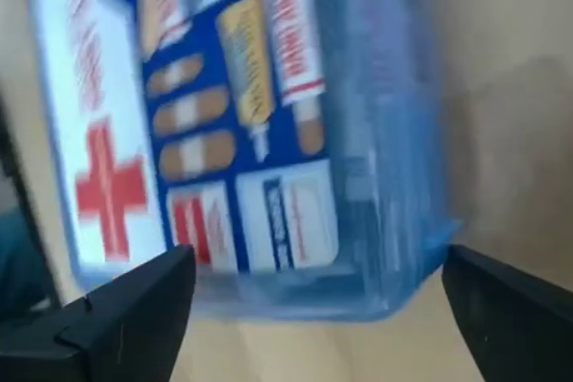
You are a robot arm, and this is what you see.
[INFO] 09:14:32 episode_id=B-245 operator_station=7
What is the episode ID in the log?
The episode ID in the log is B-245.
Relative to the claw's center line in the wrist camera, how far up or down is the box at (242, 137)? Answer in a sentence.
In the tool frame, the up-or-down offset from the tool line to the box at (242, 137) is 1.4 inches up.
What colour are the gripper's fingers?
Black
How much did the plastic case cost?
Can't tell from the photo
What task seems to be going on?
Gripping or handling a first aid kit
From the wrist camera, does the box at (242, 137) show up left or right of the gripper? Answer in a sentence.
Compared with the jaws, the box at (242, 137) is off to the left.
